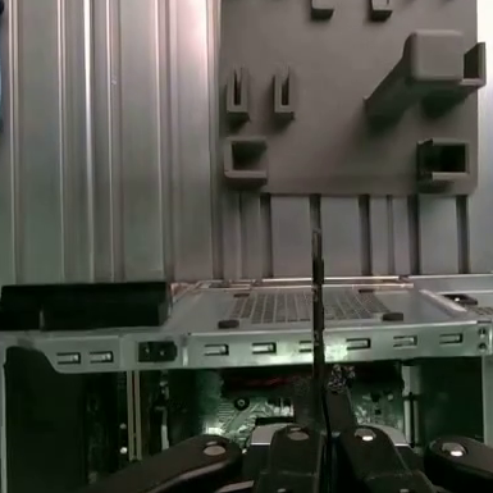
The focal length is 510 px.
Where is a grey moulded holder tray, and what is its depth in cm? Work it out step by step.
Position in the image: (351, 51)
Edges: (220, 56), (484, 56)
Size in the image = 484 - 220 = 264 px
Physical size ≈ 20.1 cm
Distance from the camera = focal length · physical size / size in the image = 510 · 20.1 / 264 = 38.8 cm
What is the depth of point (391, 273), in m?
0.410
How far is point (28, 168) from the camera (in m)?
0.405
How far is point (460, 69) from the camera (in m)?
0.268
